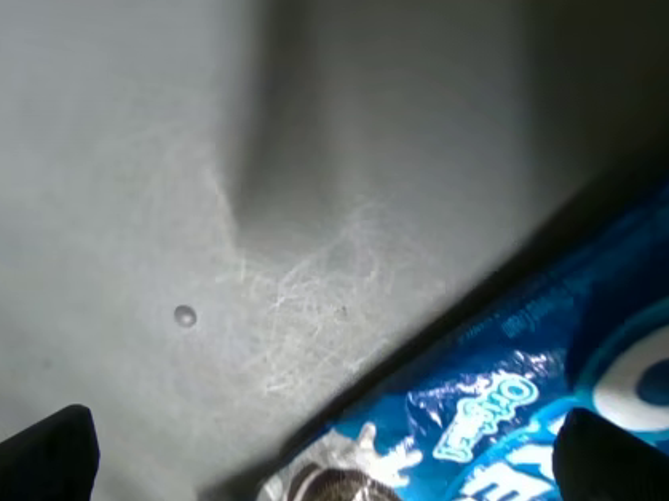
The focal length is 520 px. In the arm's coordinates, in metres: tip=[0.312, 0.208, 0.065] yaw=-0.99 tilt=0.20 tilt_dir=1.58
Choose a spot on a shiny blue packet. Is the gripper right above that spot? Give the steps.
Shiny blue packet: pixel (663, 332)
Going straight down, the gripper lands at: (346, 326)
Error right in the picture ≈ 0.065 m
Error up in the picture ≈ 0.016 m
Picture right, in the arm's axes = (cos(yaw), sin(yaw)) = (cos(-0.99), sin(-0.99)) = (0.549, -0.836)
Picture up, in the arm's axes = (-sin(yaw), cos(yaw)) = (0.836, 0.549)
Move = error right * picture right + error up * picture up = 0.065 * (0.549, -0.836) + 0.016 * (0.836, 0.549) = (0.049, -0.046) m
Goal = tip + move = (0.312, 0.208) + (0.049, -0.046) = (0.361, 0.162) m
Distance to move = sqrt(0.049^2 + (-0.046)^2) = 0.067 m
Lined up (within 0.02 m)? 0.067 >= 0.02, so no
